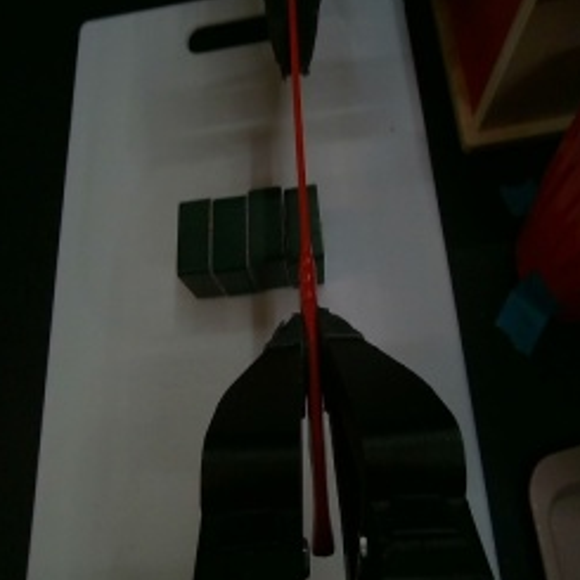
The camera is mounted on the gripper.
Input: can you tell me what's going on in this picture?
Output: a black gripper reaches over a white board with a thin red tool, and a row of dark green pieces sits on the board.
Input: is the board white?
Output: yes, the board is white.
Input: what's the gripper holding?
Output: a long, thin red tool
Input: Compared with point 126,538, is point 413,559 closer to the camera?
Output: yes
